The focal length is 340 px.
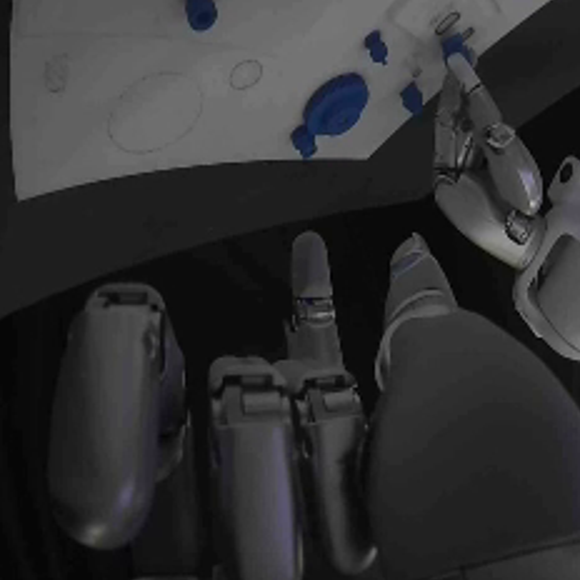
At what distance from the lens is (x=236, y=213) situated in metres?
0.412

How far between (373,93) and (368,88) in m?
0.014

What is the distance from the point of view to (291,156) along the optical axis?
349mm

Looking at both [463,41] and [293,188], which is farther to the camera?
[293,188]

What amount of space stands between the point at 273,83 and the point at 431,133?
1.089 feet

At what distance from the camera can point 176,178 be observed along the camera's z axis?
285mm

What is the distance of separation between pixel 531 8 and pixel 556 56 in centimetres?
19.9

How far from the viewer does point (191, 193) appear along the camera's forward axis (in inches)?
12.69

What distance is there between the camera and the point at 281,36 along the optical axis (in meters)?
0.183

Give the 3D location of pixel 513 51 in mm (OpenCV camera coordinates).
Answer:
(255, -248, 314)

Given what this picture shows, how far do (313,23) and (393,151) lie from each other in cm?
32.9

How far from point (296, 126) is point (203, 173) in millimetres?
90

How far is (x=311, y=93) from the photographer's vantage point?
269mm

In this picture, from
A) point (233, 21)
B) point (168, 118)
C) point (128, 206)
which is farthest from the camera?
point (128, 206)

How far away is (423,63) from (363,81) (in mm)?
74

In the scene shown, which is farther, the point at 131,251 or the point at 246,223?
the point at 246,223

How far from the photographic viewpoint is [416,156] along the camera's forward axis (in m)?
0.536

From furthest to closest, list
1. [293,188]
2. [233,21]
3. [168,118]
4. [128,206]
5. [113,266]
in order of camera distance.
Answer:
[293,188] > [113,266] > [128,206] > [168,118] > [233,21]

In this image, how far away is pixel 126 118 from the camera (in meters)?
0.197

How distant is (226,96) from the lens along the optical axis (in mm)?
228

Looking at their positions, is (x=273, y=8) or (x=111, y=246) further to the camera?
(x=111, y=246)

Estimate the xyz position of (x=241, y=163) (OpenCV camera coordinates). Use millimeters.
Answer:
(-49, -96, 320)

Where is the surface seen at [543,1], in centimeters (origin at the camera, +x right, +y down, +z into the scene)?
(23.1, -24.6, 22.6)
